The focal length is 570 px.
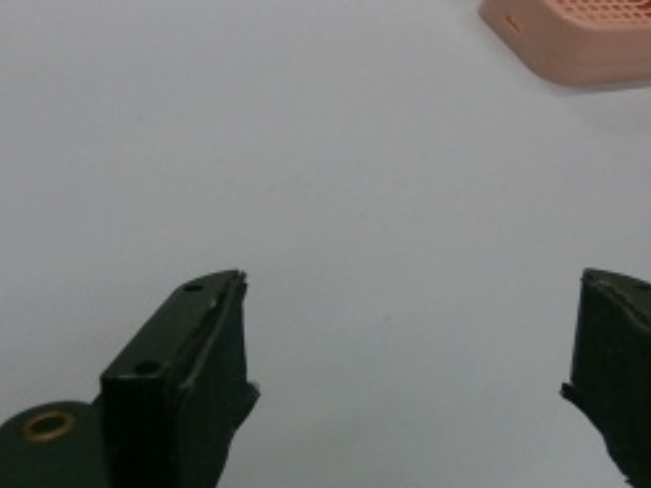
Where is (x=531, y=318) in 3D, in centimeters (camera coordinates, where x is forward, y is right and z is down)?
(21.7, 8.1, 2.9)

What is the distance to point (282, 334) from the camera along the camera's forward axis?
197mm

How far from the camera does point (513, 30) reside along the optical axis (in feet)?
1.12

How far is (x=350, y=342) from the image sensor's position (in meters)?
0.20

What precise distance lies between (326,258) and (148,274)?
0.215 feet

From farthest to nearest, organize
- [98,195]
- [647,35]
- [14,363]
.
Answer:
[647,35] > [98,195] > [14,363]

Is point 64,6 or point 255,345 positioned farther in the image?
point 64,6

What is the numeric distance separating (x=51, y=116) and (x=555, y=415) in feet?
0.77

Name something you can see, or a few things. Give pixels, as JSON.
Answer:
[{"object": "dish", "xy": [599, 14]}]

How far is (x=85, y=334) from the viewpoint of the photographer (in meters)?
0.19

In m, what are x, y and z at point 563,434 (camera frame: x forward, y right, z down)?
(0.187, 0.081, 0.065)

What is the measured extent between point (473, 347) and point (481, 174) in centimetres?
9.8

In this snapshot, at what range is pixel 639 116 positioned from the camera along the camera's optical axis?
1.040 feet

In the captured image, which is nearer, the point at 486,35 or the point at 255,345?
the point at 255,345

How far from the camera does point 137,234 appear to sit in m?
0.22

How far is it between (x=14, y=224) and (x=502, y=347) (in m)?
0.18

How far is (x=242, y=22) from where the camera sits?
1.063ft

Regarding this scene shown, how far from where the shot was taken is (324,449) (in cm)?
17.3
